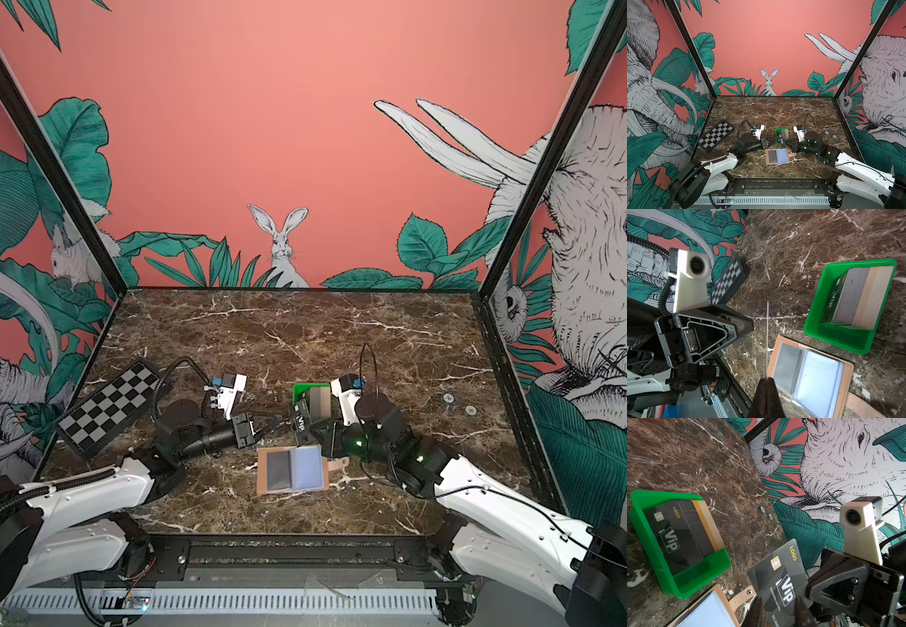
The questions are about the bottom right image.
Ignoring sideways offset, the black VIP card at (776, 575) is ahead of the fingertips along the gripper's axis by 0.029 meters.
